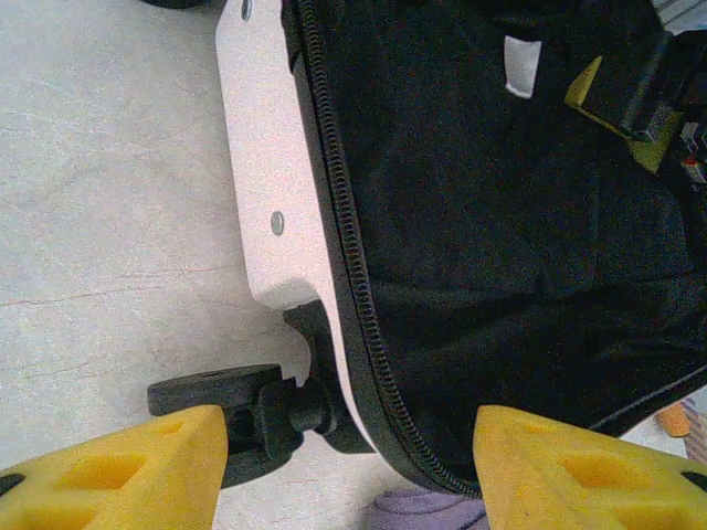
1. Work out how much farther the surface at column 663, row 367 lies from the camera than the surface at column 189, row 271 does. Give it in cm.
5.2 centimetres
2. farther from camera: the surface at column 415, row 93 or the surface at column 372, row 228?
the surface at column 415, row 93
3. When you look at this photo, can you tell me which of the two, the surface at column 168, row 122 or the surface at column 352, row 431, is positioned farther away from the camera that took it?
the surface at column 168, row 122
4. Depth reading at the surface at column 262, row 64, in cm?
17.6 centimetres
5. need distance the surface at column 352, row 431 to the surface at column 168, row 122
Give it in cm.
18.8 centimetres
